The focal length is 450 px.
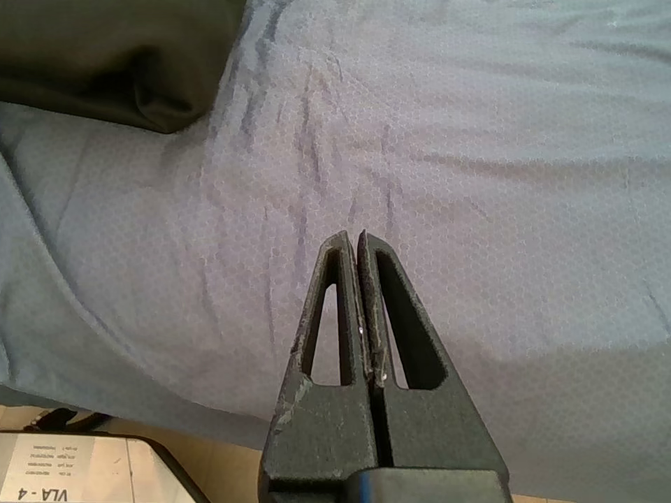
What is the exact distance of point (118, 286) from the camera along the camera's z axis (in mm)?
311

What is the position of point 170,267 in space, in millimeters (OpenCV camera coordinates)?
(-118, 11, 316)

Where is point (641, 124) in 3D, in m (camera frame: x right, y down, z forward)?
(0.265, -0.110, 0.398)

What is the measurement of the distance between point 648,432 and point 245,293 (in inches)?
11.35

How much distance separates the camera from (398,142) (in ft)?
1.233

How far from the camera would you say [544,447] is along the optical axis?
311 millimetres

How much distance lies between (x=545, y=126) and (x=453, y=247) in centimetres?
15.3

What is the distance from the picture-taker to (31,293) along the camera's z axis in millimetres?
311

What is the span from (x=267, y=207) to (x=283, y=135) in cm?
6.9

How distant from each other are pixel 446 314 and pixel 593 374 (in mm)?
106

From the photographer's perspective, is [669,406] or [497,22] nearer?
[669,406]

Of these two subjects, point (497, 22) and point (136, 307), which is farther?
point (497, 22)

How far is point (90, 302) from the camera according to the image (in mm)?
308

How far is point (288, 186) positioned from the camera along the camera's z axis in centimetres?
34.8

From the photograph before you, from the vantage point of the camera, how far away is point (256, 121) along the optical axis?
0.373 meters

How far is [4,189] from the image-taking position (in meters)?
0.331

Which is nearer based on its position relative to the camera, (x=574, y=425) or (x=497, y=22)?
(x=574, y=425)
